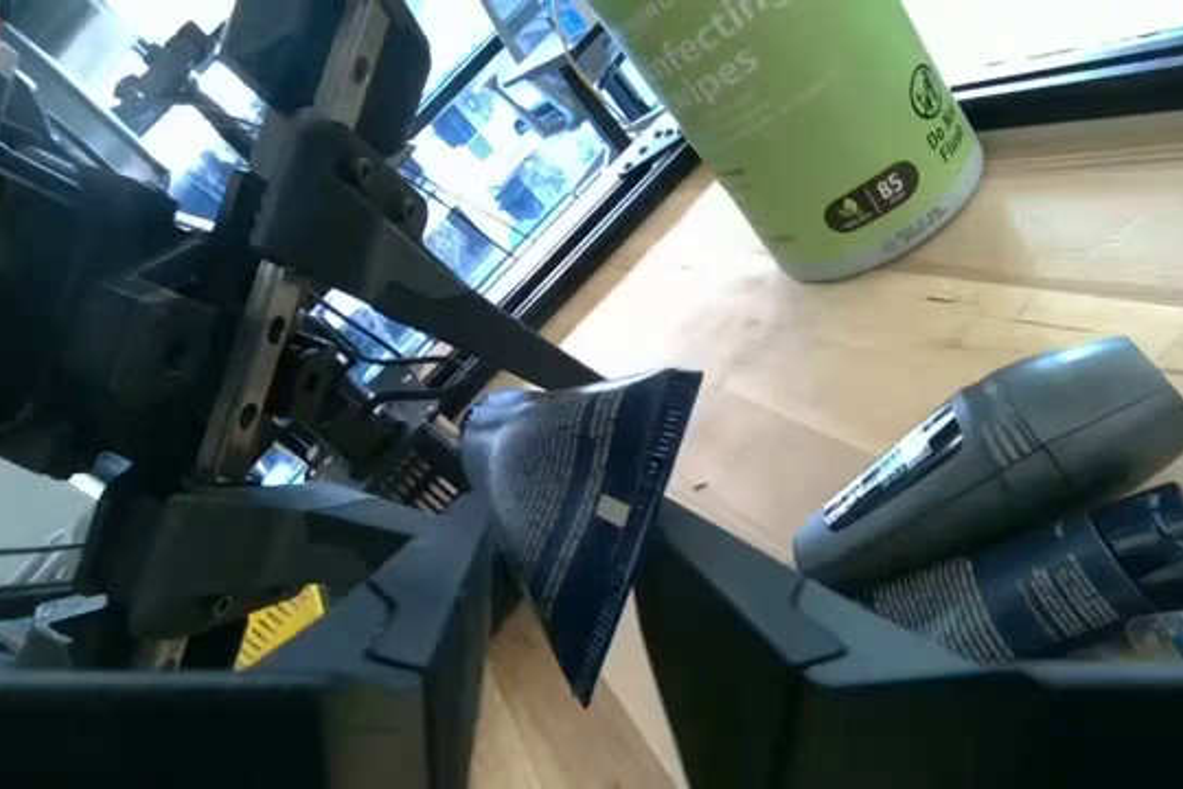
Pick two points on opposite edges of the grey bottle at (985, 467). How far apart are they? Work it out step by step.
Real size ≈ 4.0 cm
Edge pixels: (958, 393), (1010, 532)
Apparent size = √((1010 − 958)² + (532 − 393)²) = 148 px
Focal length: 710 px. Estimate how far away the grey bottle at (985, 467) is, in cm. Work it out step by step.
Distance from the camera = focal length × real size ÷ apparent size = 710 × 4.0 ÷ 148 = 19.2 cm
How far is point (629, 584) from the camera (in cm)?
9.1
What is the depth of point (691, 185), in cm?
57.1
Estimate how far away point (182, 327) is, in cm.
13.9
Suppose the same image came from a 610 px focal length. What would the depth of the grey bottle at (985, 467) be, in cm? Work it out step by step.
Distance from the camera = focal length × real size ÷ apparent size = 610 × 4.0 ÷ 148 = 16.5 cm
